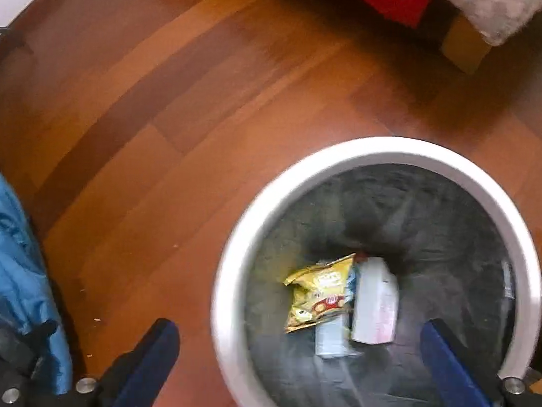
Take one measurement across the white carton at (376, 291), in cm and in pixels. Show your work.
Actual span ~ 11.8 cm
Edges: (372, 345), (379, 257)
Span in pixels = sqrt((379 - 372)**2 + (345 - 257)**2) = 88 px
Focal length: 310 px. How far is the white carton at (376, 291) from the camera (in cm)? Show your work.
Depth = focal length * actual span / span in pixels = 310 * 11.8 / 88 = 41.6 cm
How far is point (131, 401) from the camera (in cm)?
6.9
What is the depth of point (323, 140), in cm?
51.4
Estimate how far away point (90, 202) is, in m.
0.498
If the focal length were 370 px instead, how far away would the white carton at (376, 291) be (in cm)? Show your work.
Depth = focal length * actual span / span in pixels = 370 * 11.8 / 88 = 49.6 cm
